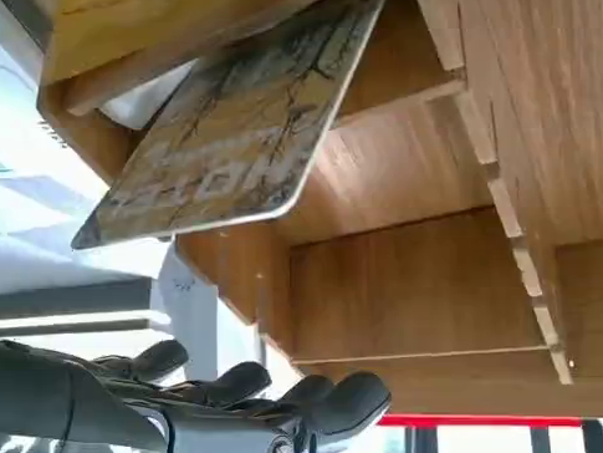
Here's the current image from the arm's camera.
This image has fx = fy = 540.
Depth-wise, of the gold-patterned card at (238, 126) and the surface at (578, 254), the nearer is the gold-patterned card at (238, 126).
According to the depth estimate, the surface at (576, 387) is 18.9 cm from the camera.
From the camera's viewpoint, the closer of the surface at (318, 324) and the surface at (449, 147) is the surface at (449, 147).
